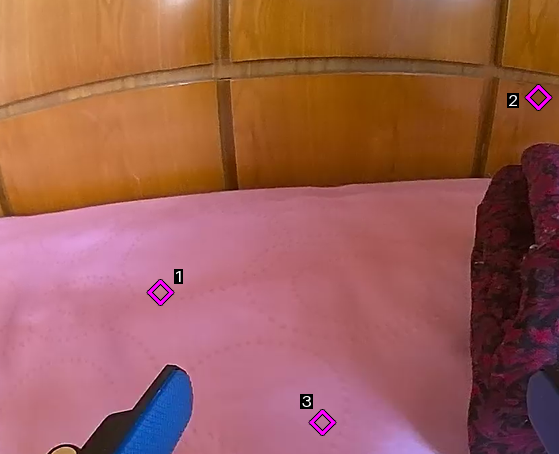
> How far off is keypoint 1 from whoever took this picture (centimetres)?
The depth is 32.2 cm.
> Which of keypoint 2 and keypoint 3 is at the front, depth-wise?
The closer one is keypoint 3.
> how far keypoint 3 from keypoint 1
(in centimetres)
17.5 cm or so.
